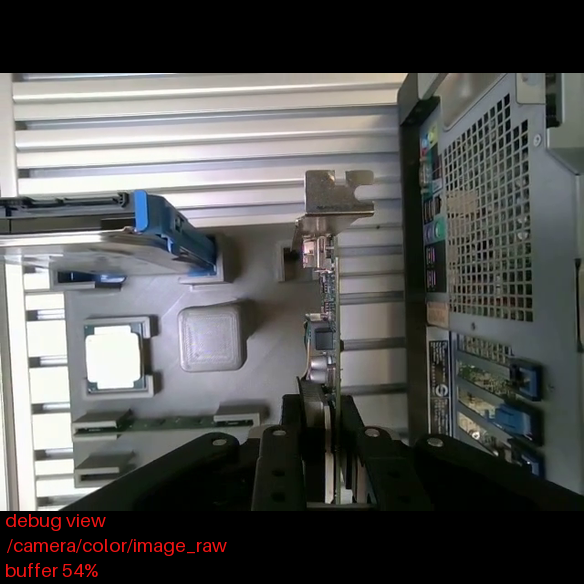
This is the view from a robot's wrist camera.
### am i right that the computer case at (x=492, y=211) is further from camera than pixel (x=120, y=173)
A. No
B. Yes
A

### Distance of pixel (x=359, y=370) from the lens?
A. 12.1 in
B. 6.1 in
A

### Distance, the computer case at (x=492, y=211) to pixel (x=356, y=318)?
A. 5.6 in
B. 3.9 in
A

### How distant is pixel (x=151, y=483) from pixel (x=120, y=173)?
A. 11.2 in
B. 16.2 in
A

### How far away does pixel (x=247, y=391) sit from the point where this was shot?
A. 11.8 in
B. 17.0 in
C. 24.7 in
A

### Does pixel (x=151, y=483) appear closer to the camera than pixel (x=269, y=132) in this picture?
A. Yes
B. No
A

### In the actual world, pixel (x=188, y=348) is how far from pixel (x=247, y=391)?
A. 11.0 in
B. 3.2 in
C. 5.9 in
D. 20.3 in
C

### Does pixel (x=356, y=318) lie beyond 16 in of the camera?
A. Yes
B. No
B

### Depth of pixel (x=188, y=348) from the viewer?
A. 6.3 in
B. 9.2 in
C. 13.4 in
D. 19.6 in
A

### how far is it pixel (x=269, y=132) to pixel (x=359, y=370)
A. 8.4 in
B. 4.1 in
A

